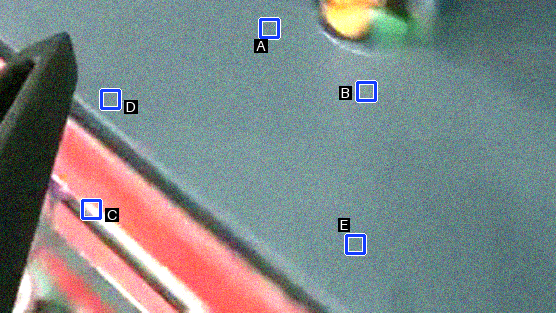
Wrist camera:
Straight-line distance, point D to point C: 6 cm.
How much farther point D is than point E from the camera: 6 cm.
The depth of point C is 36 cm.
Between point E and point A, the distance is 14 cm.
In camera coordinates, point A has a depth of 37 cm.
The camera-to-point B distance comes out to 34 cm.
